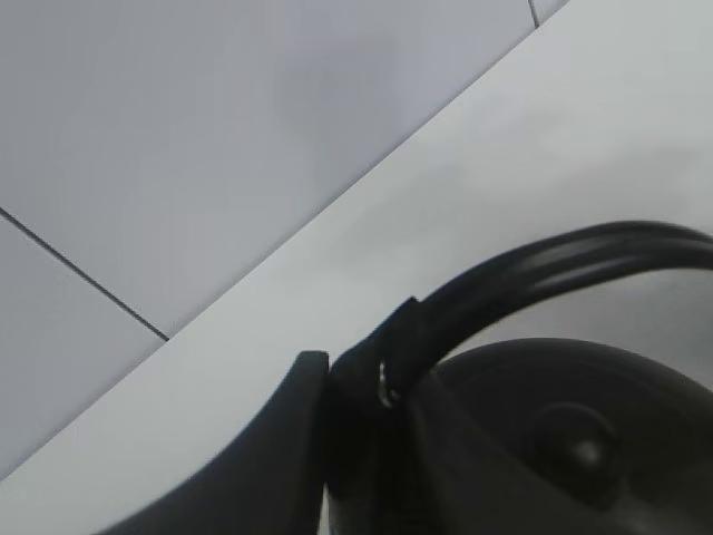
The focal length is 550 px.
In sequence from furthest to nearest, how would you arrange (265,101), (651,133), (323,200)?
(323,200), (265,101), (651,133)

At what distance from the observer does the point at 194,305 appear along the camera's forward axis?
1.422 ft

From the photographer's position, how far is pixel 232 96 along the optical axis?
377mm

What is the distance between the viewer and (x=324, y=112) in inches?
16.38

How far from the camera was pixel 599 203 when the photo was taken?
1.047 feet

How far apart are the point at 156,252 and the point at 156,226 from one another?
0.02m

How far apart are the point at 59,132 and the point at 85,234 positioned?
2.77 inches

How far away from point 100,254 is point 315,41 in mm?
210

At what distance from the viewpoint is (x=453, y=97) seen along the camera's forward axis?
47.2 cm

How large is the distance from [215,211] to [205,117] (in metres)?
0.07

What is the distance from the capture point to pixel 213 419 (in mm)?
352

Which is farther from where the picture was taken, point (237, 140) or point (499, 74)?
point (499, 74)

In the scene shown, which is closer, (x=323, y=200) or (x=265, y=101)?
(x=265, y=101)

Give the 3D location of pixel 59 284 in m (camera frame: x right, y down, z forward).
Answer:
(-0.199, 0.028, 0.375)

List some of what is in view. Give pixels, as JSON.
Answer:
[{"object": "handle", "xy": [557, 262]}, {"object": "lid knob", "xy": [574, 435]}]

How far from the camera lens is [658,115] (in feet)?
1.13

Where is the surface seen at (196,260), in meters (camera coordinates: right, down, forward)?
(-0.119, 0.013, 0.417)

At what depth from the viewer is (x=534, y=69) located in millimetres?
441
